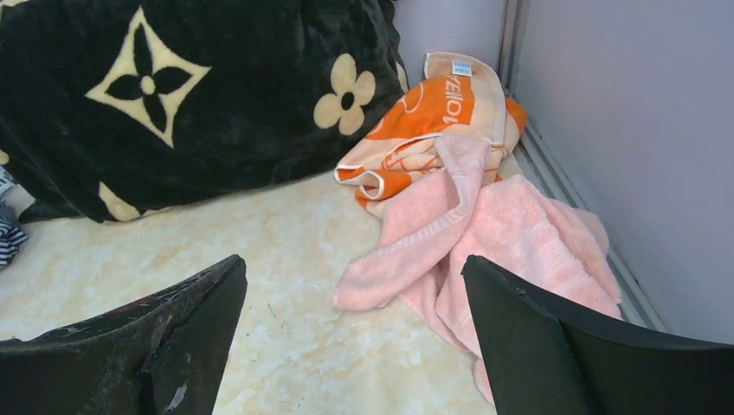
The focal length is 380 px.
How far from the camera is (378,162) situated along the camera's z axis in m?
0.547

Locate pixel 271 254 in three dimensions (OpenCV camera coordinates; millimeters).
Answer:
(-134, 62, 521)

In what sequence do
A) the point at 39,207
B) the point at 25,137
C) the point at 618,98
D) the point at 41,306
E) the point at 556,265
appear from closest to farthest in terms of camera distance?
the point at 556,265, the point at 618,98, the point at 25,137, the point at 41,306, the point at 39,207

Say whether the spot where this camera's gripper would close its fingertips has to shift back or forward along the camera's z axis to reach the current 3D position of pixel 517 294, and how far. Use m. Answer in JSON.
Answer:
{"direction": "back", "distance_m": 0.048}

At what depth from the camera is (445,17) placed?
2.044 ft

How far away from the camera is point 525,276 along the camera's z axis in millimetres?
370

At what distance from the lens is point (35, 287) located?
21.76 inches

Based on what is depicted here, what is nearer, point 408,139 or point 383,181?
point 383,181

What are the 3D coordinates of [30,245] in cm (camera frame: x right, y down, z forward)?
(-55.9, 5.8, 61.3)

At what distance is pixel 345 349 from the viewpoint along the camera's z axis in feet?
1.386

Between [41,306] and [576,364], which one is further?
[41,306]

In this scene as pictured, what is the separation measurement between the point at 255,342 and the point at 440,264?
0.779 feet

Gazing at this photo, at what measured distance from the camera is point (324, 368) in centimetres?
41.3

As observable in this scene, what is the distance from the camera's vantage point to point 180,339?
0.306 ft

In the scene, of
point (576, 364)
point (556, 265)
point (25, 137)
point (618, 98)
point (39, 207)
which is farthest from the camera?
point (39, 207)

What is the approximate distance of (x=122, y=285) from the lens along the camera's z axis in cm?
52.9

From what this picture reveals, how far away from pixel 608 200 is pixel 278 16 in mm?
466

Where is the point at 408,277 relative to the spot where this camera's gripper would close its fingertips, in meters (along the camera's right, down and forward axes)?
(0.049, 0.055, 0.266)

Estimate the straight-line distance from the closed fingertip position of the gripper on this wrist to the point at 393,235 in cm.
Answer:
31.8

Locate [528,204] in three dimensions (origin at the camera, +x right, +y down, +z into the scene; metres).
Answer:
(0.170, -0.006, 0.393)

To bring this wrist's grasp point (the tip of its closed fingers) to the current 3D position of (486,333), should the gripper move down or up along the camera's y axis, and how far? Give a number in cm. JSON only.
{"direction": "down", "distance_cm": 2.1}

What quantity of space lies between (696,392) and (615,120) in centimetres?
47.1

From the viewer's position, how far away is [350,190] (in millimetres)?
571

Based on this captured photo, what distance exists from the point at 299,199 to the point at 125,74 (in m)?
0.271

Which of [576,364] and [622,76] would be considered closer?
[576,364]

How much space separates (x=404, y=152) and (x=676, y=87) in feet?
1.026

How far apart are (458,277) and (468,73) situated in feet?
1.289
